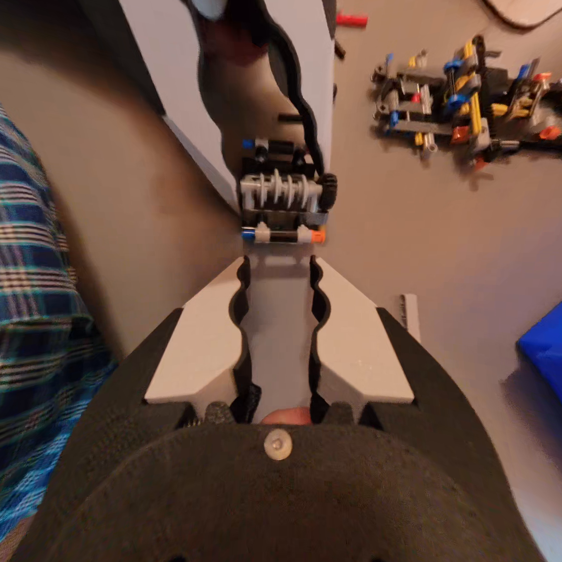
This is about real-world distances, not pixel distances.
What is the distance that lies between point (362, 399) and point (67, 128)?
22.8cm

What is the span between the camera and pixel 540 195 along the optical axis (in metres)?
0.19

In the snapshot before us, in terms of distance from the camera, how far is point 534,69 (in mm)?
178

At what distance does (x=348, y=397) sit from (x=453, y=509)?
0.092 ft

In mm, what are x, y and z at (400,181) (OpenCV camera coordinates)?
(90, -75, 179)

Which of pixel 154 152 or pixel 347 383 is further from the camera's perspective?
pixel 154 152

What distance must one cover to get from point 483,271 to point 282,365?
6.44 inches

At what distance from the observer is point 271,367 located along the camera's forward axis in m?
0.15

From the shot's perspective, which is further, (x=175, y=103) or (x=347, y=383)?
(x=175, y=103)

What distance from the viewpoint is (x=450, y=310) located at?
16.8 centimetres

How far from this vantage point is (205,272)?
153 millimetres

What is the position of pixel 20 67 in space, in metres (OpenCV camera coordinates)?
(-0.173, -0.142, 0.157)

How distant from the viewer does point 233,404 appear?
5.61 inches

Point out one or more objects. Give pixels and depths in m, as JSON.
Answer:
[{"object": "orange-tipped axle", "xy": [284, 236], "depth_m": 0.136}, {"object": "blue plaid sleeve", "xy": [33, 273], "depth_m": 0.091}, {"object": "red axle", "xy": [352, 20], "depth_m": 0.189}]

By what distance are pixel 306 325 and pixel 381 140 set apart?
0.499 ft

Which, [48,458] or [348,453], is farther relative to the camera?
[48,458]

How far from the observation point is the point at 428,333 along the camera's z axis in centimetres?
16.3

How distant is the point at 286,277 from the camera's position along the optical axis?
15.9 cm
